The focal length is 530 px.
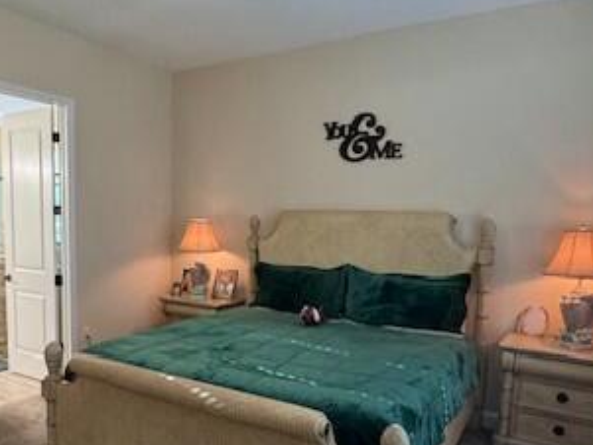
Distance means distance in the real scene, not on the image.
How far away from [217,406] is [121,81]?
3239 millimetres

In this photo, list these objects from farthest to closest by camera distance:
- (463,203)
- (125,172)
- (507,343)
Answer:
(125,172), (463,203), (507,343)

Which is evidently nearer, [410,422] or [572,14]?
[410,422]

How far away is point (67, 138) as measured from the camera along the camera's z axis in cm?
388

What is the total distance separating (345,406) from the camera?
6.26 ft

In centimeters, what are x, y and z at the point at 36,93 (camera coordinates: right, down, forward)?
(-183, -89, 364)

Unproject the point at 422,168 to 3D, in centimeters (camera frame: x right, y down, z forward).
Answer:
(85, -35, 385)

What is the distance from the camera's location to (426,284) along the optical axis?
3.47 meters

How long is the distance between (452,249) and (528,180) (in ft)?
2.03

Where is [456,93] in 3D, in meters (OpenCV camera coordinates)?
(1.03, -0.83, 3.75)

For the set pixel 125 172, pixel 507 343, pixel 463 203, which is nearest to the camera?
pixel 507 343

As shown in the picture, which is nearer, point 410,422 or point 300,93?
point 410,422

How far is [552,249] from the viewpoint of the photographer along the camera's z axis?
3.46 meters

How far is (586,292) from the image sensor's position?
3.36m

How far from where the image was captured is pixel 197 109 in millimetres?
4778

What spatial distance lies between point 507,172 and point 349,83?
129 cm

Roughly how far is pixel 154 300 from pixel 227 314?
1.34 m

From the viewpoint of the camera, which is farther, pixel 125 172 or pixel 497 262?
pixel 125 172

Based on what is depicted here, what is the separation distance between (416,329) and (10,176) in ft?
11.3

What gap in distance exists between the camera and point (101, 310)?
417 centimetres

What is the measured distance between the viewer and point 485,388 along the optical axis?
354 centimetres

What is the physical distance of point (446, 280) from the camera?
3.49 meters

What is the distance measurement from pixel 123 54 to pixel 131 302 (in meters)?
2.07
